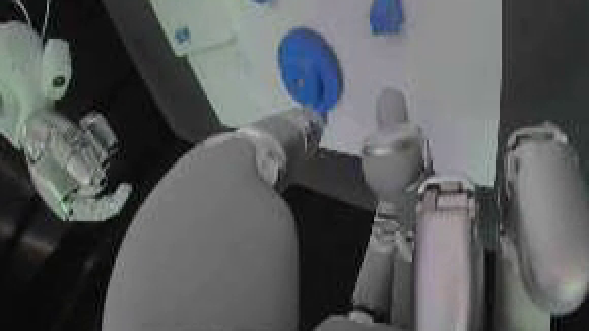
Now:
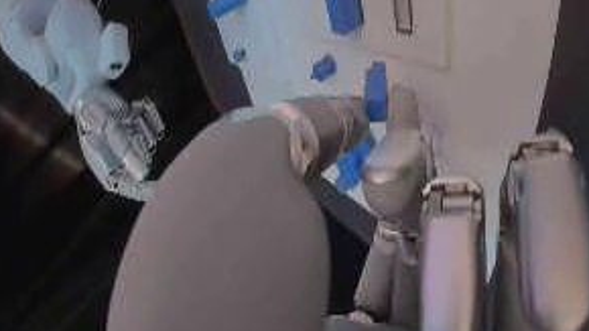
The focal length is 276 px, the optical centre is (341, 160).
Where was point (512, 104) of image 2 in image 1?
out of view
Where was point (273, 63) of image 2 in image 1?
[216, 25]
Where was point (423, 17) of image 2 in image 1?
out of view
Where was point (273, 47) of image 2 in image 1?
[213, 5]
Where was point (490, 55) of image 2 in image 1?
out of view
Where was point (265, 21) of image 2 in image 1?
out of view
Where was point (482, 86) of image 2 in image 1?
out of view
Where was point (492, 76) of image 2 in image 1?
out of view
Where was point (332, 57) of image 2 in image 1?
out of view
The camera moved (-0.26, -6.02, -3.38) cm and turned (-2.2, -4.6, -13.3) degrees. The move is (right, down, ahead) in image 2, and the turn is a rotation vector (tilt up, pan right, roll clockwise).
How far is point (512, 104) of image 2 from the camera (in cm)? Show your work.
In image 1: out of view, so can't triangulate
Depth by eye: about 12.4 cm
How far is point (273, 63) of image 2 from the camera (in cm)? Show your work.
In image 1: (216, 25)
Lens distortion: too large to triangulate
Depth by eye: about 29.3 cm
